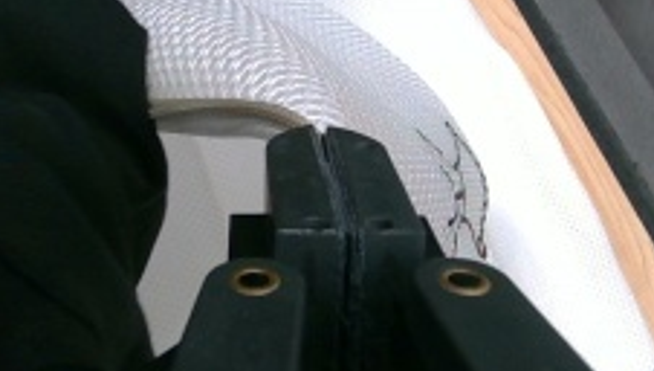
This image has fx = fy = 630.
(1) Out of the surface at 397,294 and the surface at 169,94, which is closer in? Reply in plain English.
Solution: Closer: the surface at 397,294
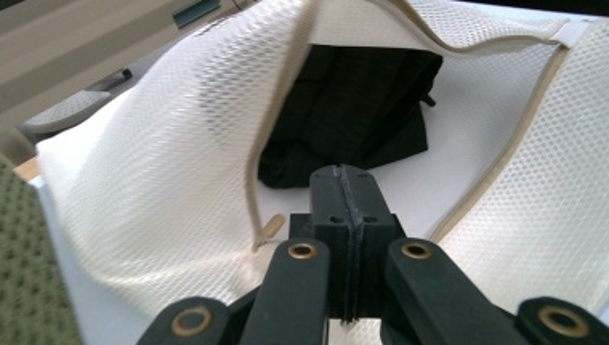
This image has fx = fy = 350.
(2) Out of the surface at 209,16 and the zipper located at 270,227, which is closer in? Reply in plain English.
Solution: Closer: the zipper located at 270,227
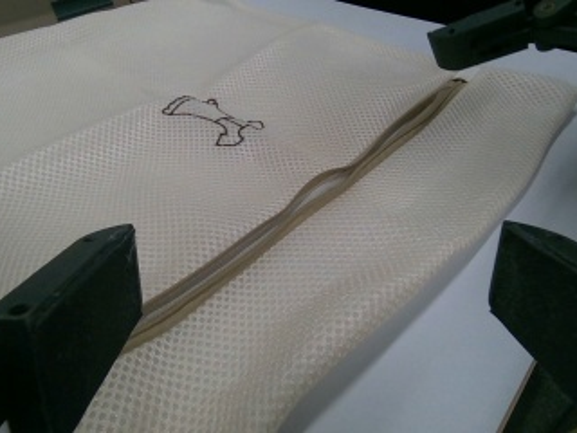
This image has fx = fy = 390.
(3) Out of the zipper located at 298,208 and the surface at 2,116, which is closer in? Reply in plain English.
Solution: Closer: the zipper located at 298,208
